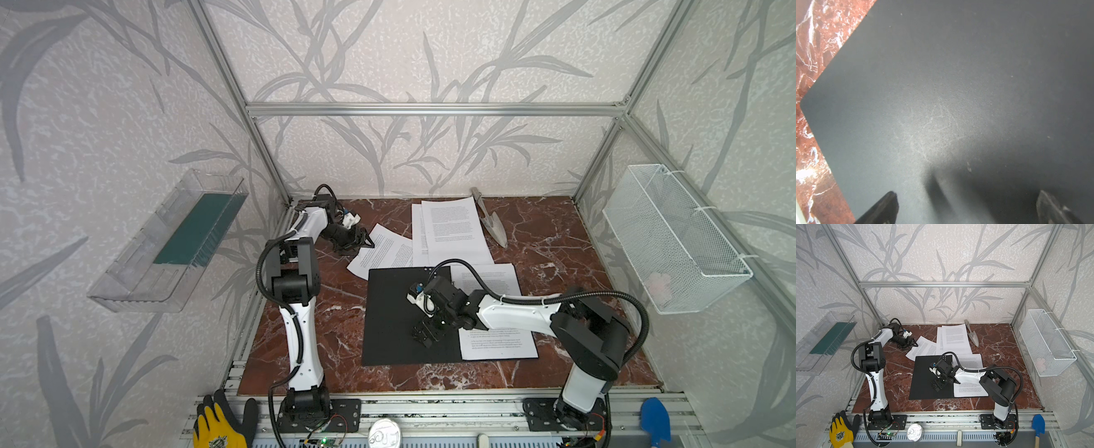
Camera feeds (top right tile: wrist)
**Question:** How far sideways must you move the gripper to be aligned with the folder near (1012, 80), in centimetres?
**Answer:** right by 3 cm

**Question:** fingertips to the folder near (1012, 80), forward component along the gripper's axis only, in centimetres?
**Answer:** approx. 4 cm

